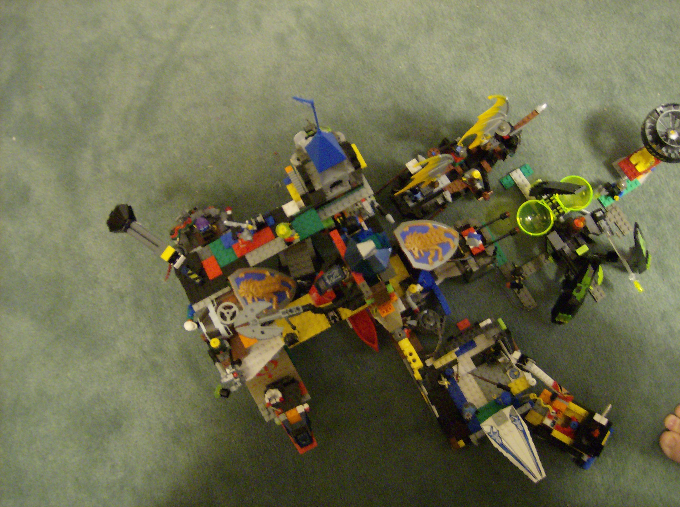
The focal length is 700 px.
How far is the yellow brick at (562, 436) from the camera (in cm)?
94.2
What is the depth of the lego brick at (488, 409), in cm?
95.2
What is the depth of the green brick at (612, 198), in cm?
102.1
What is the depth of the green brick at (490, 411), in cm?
95.2
